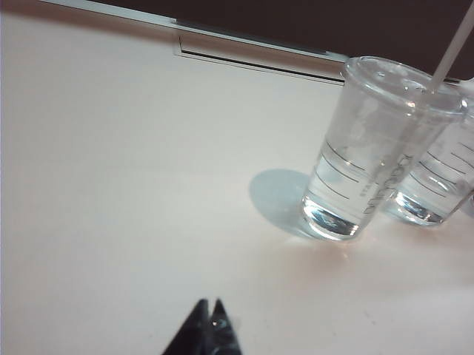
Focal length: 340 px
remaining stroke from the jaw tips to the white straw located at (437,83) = 17 centimeters
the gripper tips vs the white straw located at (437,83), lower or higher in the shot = lower
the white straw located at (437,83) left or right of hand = right
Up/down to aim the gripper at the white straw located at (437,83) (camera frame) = up
